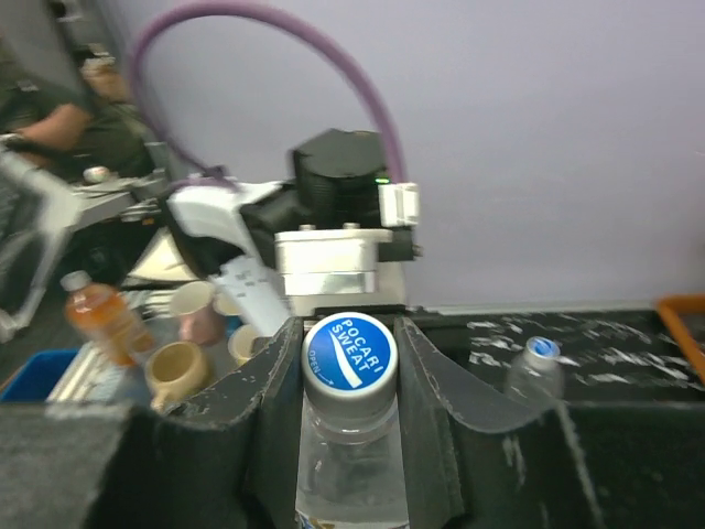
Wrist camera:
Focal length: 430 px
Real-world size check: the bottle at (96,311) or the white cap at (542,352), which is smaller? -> white cap
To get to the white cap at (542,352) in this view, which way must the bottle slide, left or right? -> right
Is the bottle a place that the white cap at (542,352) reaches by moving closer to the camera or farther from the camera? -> farther
